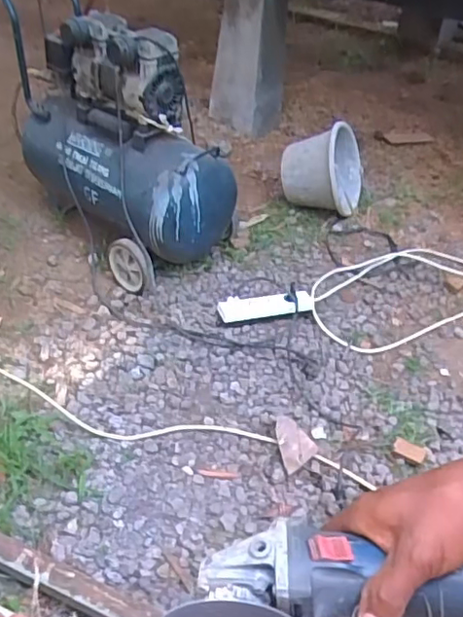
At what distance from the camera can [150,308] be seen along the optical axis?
143.1 cm

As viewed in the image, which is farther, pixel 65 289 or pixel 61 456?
pixel 65 289

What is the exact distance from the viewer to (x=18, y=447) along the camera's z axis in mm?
1080

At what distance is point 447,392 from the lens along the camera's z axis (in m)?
1.35

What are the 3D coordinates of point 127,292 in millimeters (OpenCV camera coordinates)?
(-265, -41, 1473)

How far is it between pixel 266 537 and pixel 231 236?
1.32 meters

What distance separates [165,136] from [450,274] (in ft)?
2.87

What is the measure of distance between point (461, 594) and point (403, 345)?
1.11 m

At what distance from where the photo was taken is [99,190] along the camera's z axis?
4.737 ft

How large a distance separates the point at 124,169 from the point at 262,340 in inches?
20.92

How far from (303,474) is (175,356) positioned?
0.39 m

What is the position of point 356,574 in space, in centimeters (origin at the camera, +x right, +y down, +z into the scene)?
(8.2, 17.6, 38.8)

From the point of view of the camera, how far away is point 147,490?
3.447 feet

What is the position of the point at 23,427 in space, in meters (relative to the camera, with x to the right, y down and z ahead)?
(-0.406, 0.233, 1.120)

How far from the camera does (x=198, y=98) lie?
239.5 centimetres

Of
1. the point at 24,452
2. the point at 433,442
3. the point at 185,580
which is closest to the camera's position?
the point at 185,580

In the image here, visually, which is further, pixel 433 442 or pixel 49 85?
pixel 49 85

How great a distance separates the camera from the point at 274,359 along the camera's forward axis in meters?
1.34

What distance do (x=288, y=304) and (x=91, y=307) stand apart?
49.0 cm

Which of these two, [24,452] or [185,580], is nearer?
[185,580]

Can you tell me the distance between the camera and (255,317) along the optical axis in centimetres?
140.3

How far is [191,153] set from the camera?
140.3 centimetres

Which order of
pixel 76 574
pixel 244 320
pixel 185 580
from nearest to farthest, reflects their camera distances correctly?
pixel 76 574 → pixel 185 580 → pixel 244 320
